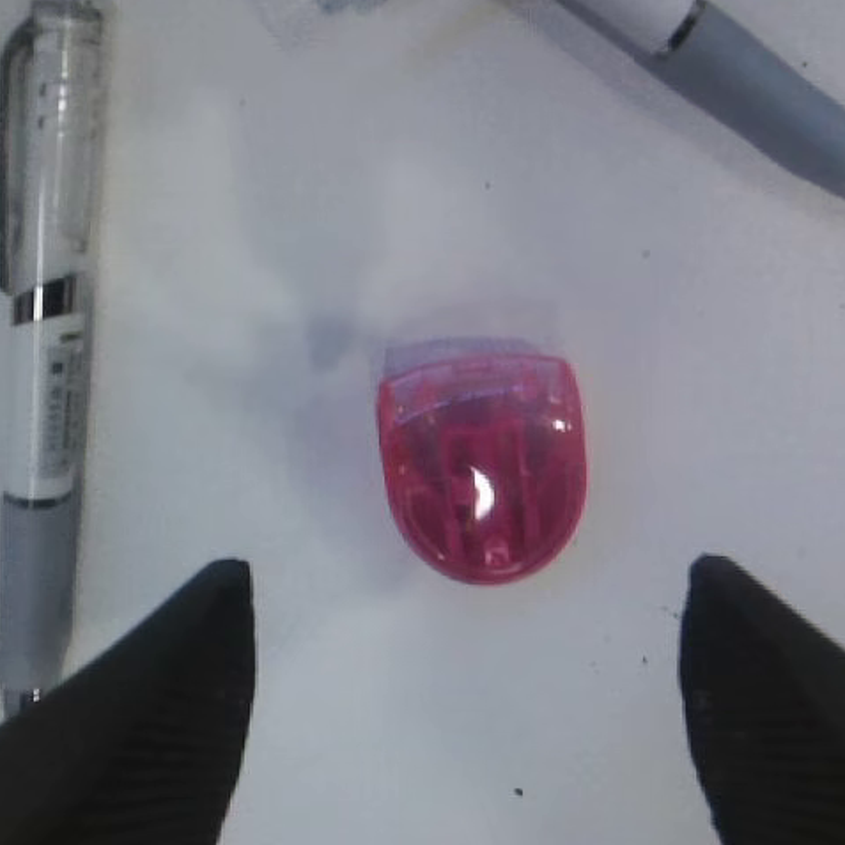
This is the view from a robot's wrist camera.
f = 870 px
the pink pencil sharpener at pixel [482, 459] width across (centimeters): 3.6
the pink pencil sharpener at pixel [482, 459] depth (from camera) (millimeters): 153
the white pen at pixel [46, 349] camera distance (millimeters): 151
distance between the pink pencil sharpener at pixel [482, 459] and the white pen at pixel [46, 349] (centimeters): 7.8
